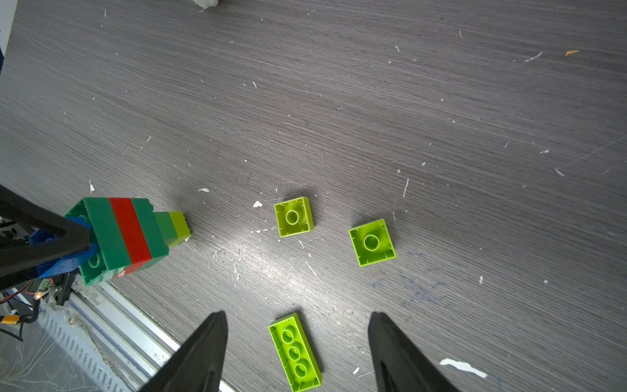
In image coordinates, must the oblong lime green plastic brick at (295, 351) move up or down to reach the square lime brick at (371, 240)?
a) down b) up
b)
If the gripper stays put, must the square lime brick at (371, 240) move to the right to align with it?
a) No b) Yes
a)
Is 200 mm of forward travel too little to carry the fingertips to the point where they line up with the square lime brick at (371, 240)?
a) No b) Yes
a)
